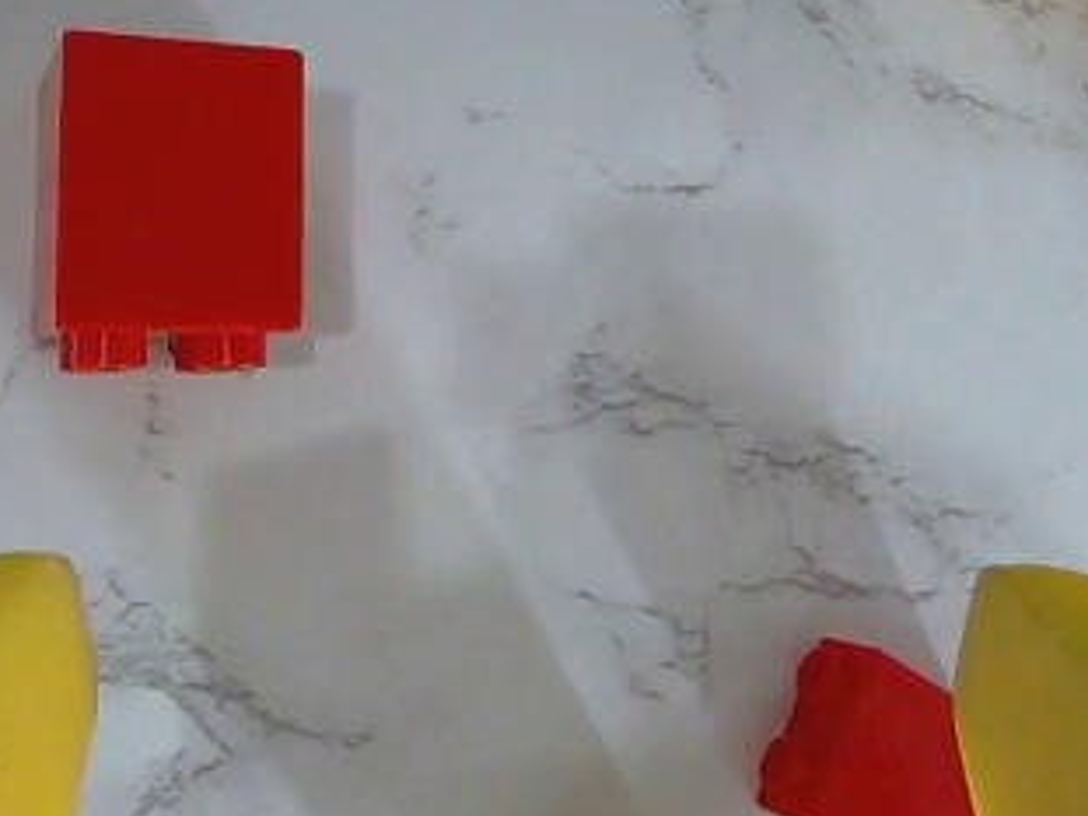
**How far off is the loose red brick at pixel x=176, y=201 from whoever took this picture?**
7.0in

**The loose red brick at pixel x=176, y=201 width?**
1.3in

